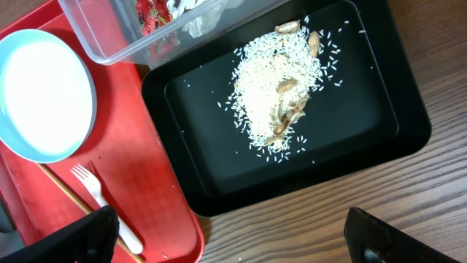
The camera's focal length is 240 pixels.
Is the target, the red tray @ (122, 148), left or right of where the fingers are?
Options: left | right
left
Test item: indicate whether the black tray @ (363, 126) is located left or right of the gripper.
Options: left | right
right
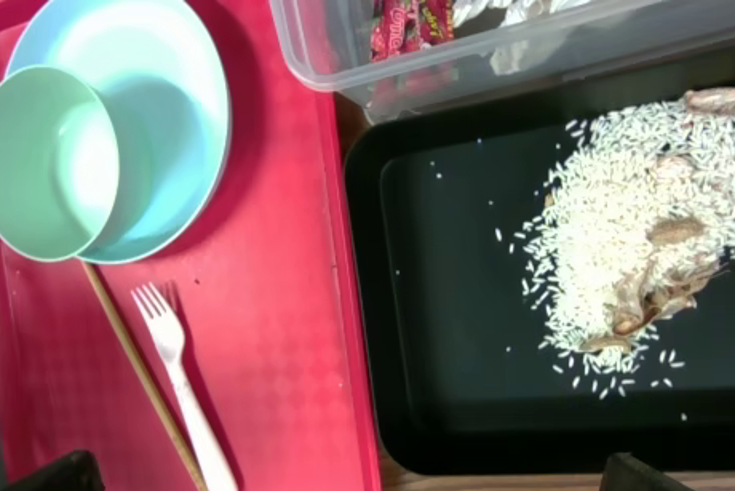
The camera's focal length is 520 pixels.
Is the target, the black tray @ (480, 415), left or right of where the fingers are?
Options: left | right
right
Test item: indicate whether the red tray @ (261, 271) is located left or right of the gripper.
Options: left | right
left
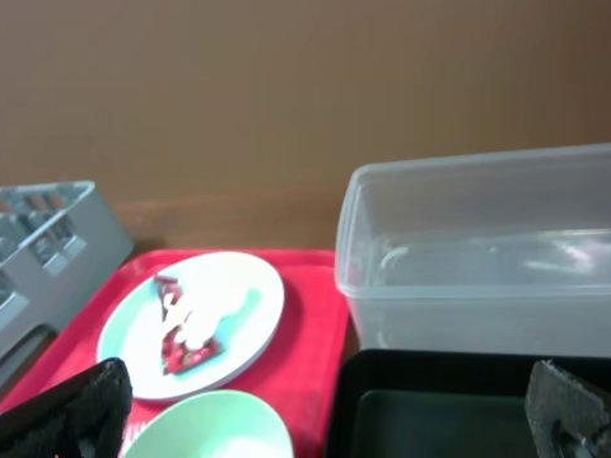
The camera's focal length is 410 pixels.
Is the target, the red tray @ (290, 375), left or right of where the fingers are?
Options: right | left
left
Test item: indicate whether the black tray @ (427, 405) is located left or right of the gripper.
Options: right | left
right
